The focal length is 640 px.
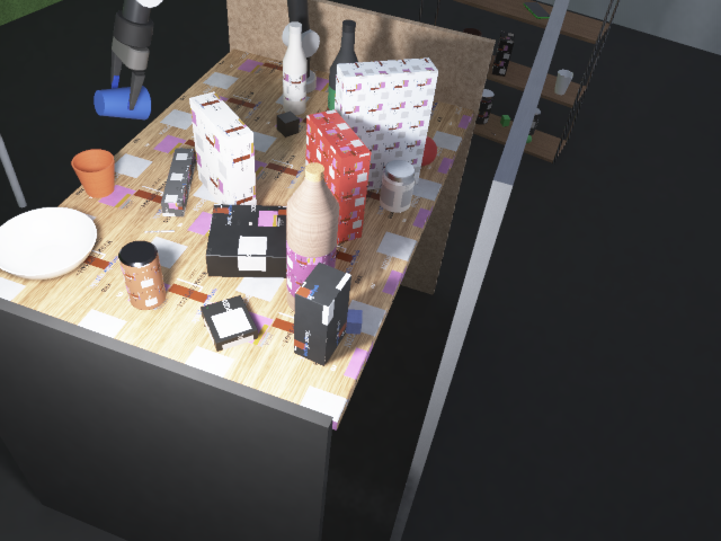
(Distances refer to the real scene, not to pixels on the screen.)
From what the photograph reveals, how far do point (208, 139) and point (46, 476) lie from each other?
88.3cm

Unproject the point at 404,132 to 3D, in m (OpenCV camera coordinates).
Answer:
(0.097, -0.301, 1.407)

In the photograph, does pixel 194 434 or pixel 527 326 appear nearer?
pixel 194 434

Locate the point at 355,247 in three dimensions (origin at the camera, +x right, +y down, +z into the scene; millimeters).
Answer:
(-11, -49, 1358)

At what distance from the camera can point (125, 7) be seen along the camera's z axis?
128.5 cm

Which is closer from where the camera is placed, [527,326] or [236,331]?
[236,331]

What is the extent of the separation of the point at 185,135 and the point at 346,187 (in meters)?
0.547

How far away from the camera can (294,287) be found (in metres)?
1.174

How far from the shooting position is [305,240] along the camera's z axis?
42.48 inches

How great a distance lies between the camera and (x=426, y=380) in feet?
6.742

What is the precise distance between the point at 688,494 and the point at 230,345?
1.463 meters

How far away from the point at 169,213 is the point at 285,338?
0.414 metres

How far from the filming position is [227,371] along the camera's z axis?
1.114m

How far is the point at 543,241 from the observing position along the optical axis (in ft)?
8.433

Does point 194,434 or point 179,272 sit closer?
point 194,434

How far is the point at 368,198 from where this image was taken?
1474mm

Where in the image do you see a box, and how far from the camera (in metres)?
[223, 151], 1.272 metres

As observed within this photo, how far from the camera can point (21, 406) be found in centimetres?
127.1

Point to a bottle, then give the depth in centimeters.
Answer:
[294, 72], 160.4 centimeters
